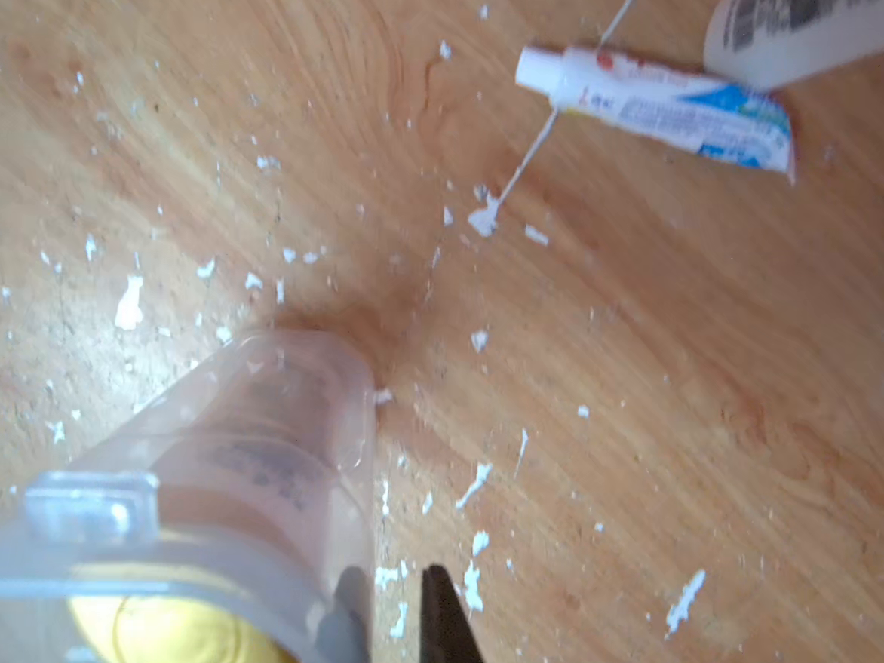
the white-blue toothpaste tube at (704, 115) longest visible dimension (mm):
94
